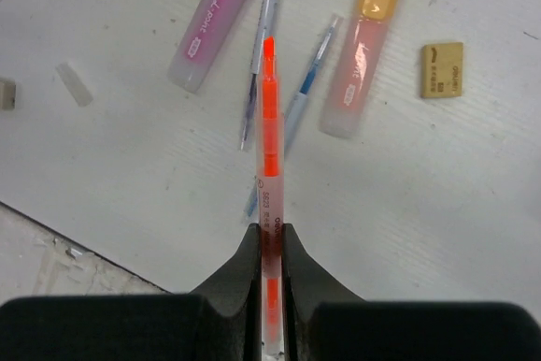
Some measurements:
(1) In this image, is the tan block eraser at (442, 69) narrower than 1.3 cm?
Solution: no
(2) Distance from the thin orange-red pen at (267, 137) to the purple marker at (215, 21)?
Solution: 14.5 cm
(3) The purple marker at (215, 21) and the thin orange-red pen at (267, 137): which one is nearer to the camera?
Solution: the thin orange-red pen
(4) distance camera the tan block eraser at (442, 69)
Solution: 22.1 cm
